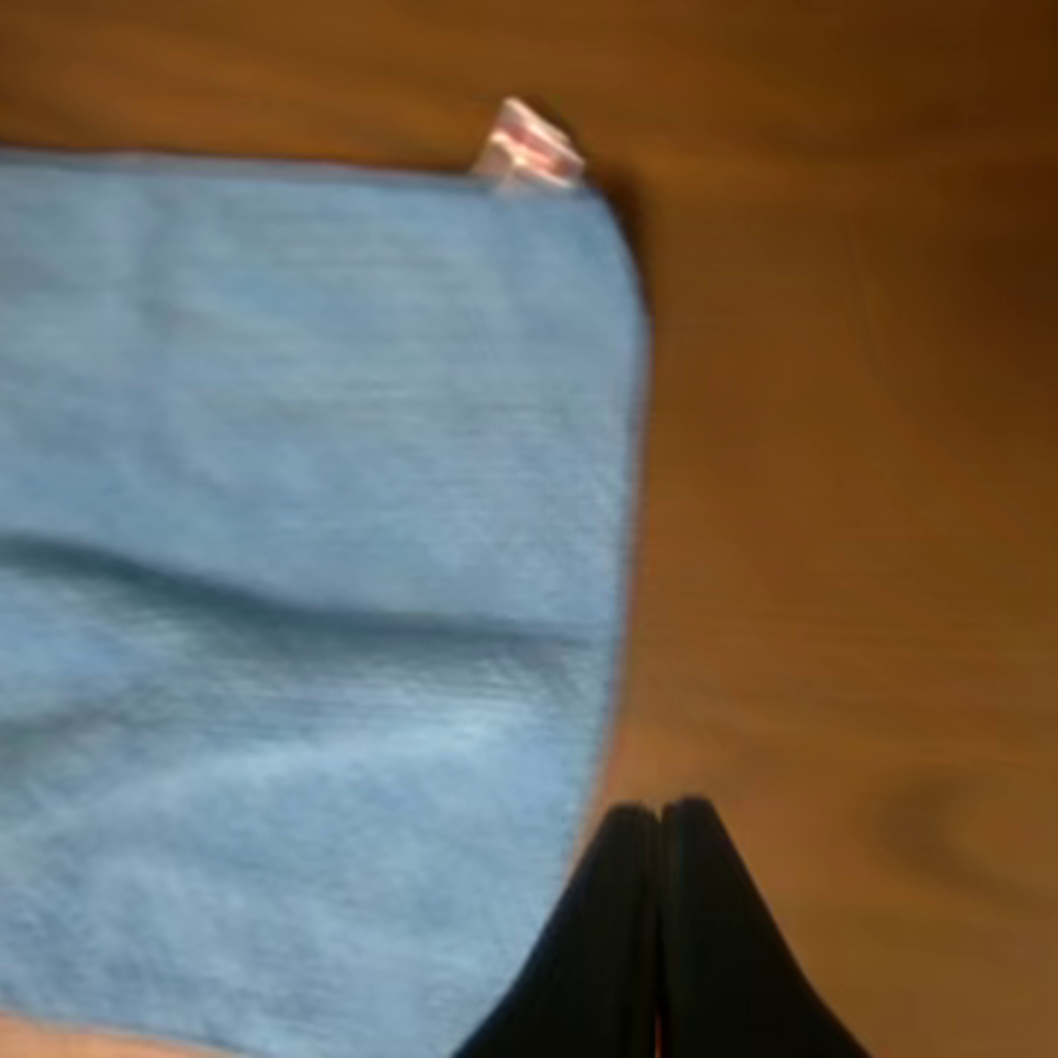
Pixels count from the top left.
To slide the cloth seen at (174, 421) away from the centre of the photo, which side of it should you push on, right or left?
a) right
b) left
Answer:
a)
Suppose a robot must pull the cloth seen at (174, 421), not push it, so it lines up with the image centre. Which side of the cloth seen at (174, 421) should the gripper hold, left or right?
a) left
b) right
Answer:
b)
